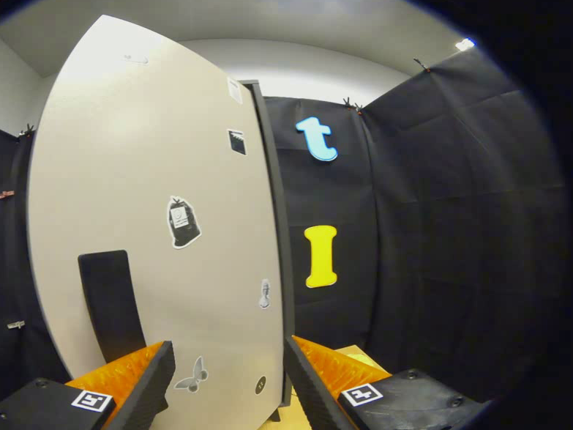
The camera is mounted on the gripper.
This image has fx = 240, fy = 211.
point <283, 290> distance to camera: 432 mm
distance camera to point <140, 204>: 197 mm
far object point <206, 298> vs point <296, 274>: point <296, 274>
